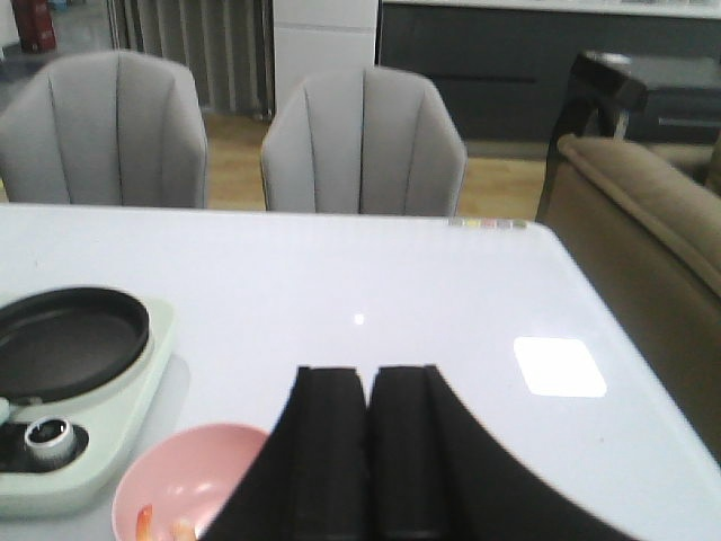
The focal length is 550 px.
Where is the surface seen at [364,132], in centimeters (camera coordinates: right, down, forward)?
(1.8, -31.2, 138.5)

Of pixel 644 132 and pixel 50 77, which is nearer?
pixel 50 77

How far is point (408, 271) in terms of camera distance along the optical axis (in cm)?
80.6

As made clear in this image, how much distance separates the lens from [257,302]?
28.35 inches

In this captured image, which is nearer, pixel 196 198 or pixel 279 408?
pixel 279 408

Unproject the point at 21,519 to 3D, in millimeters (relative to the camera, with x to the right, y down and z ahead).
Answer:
(-269, 210, 448)

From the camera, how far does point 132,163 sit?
55.00 inches

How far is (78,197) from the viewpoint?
140.6 cm

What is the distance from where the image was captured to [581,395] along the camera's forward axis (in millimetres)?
606

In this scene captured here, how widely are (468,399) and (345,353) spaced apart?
0.484 feet

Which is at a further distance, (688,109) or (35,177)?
(688,109)

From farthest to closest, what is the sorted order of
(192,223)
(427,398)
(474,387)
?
(192,223) → (474,387) → (427,398)

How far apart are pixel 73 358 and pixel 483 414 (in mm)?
408

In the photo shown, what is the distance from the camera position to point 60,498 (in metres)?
0.410

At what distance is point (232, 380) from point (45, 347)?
0.183 metres

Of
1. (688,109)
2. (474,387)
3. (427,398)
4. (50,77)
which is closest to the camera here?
(427,398)

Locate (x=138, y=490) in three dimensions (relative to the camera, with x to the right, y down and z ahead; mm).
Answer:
(-167, 178, 426)

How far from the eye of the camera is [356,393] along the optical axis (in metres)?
0.101

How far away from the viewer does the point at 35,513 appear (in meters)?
0.421

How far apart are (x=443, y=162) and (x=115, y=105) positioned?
0.809 meters

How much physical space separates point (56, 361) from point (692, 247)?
3.761ft

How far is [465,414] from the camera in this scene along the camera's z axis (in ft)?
0.303

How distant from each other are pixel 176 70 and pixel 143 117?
140 mm
